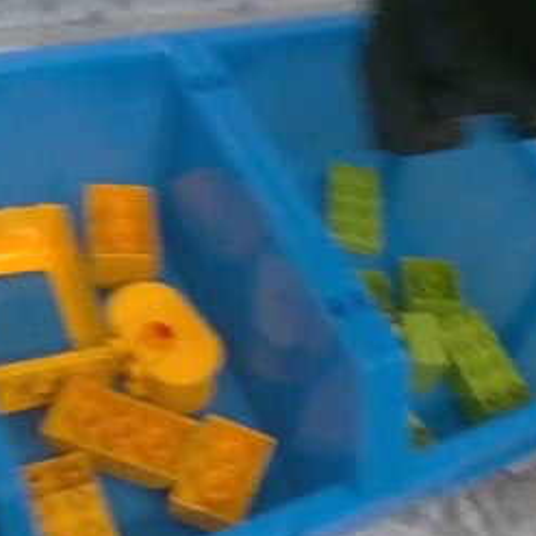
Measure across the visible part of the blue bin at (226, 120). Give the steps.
Physical span ≈ 24.1 cm
Opposite edges: (176, 35), (357, 523)
Span in pixels = √((357 - 176)² + (523 - 35)²) = 520 px
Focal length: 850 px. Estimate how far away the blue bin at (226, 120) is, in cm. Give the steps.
Distance = focal length × physical span / span in pixels = 850 × 24.1 / 520 = 39.4 cm
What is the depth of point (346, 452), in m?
0.36
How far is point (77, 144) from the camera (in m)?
0.41
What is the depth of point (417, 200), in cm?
51.4
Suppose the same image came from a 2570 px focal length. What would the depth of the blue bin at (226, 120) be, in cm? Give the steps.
Distance = focal length × physical span / span in pixels = 2570 × 24.1 / 520 = 119.1 cm
